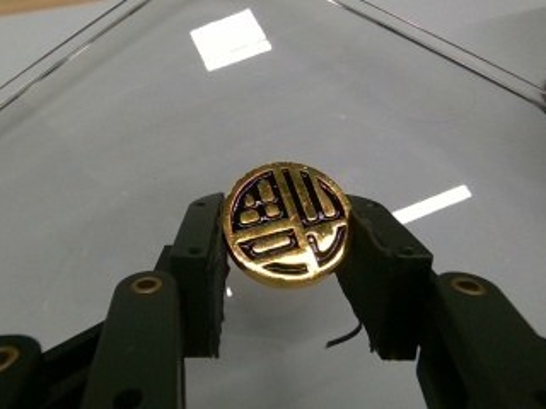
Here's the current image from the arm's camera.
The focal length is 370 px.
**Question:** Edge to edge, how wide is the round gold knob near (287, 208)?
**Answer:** 1.1 in

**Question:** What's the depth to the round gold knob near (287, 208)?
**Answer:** 3.3 in

